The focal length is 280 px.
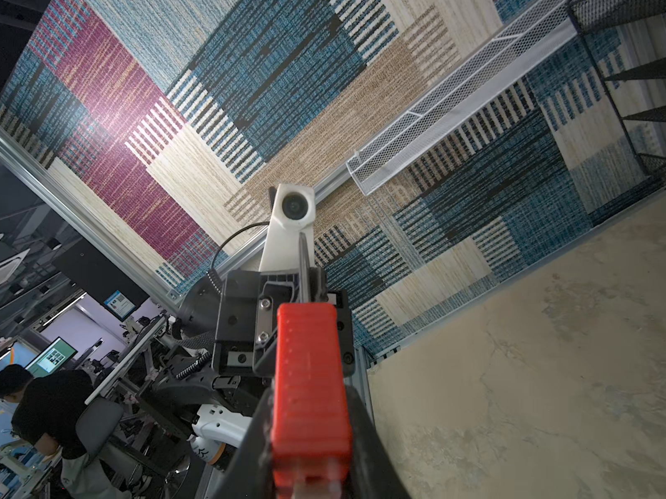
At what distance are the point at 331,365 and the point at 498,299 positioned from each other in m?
0.630

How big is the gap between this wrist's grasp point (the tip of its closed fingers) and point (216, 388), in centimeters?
27.1

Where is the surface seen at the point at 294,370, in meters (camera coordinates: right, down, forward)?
(-0.012, 0.033, 0.083)

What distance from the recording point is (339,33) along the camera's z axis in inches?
19.32

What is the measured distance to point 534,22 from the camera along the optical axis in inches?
17.99

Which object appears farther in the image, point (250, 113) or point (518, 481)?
point (250, 113)

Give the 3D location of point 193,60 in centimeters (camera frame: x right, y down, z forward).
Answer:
(-25.7, -32.6, 49.3)

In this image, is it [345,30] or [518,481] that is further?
[345,30]

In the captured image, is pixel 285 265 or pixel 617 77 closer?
pixel 285 265

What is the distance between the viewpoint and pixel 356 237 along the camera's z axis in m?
0.651

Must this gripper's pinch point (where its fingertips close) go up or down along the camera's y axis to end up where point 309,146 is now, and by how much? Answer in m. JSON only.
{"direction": "up", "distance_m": 0.245}

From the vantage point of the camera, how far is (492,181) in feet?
1.992

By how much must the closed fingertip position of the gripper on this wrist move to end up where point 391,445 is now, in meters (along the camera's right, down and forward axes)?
(0.113, 0.289, 0.440)

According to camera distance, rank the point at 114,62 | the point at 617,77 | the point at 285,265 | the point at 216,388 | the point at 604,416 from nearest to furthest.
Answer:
the point at 285,265, the point at 216,388, the point at 604,416, the point at 617,77, the point at 114,62

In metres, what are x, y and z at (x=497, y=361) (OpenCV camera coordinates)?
(0.286, 0.185, 0.524)

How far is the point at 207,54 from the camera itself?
1.613ft

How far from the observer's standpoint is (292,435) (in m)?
0.069

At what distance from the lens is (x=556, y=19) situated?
0.422m

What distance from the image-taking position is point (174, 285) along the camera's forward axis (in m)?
0.681

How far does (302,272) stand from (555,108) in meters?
0.648

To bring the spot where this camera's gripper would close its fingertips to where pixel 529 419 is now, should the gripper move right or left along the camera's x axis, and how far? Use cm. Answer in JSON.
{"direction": "right", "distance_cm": 29.1}

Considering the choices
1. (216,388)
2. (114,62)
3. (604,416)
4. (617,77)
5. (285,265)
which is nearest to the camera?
(285,265)

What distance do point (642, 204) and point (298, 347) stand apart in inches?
30.04

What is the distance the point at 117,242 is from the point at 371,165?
0.603 meters

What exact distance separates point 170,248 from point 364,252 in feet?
1.509

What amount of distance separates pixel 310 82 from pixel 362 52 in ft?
0.341

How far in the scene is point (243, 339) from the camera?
0.203 metres
